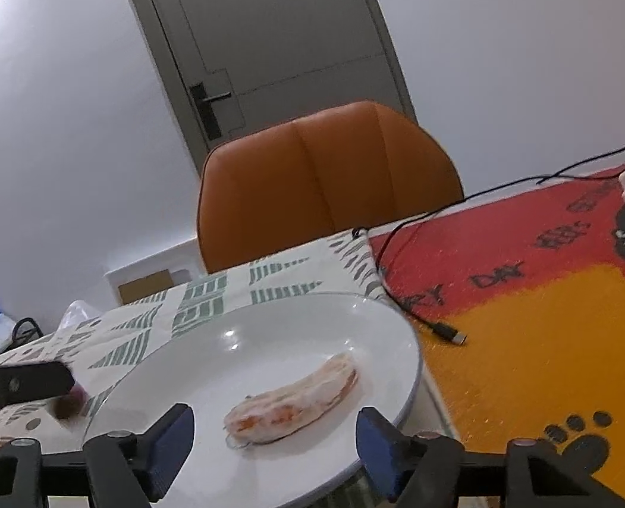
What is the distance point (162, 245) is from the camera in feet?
5.697

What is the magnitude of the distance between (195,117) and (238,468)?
5.212 ft

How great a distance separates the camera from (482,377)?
0.243 m

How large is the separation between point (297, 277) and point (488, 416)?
0.275m

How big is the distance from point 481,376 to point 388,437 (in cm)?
17.0

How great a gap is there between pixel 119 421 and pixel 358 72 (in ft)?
5.333

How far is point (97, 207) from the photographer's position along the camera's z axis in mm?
1666

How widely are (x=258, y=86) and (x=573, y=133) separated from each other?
1.168 metres

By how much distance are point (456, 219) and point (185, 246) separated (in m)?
1.396

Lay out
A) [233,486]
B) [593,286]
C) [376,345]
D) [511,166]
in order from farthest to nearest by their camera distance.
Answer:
[511,166]
[593,286]
[376,345]
[233,486]

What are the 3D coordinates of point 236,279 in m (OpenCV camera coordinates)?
(-0.088, 0.029, 0.512)

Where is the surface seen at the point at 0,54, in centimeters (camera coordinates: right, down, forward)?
(-129.0, -91.3, 141.8)

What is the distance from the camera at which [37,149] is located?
156.4 cm

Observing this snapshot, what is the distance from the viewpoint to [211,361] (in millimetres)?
309

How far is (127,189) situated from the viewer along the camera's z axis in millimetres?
1660

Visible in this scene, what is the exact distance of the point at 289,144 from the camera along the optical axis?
2.680 ft

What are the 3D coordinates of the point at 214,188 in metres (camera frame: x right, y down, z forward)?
(-0.167, -0.115, 0.755)

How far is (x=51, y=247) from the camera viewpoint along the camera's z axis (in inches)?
66.35

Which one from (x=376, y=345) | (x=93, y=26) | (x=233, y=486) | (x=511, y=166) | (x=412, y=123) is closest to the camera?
(x=233, y=486)

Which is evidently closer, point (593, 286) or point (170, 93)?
point (593, 286)

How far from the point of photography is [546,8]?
67.2cm
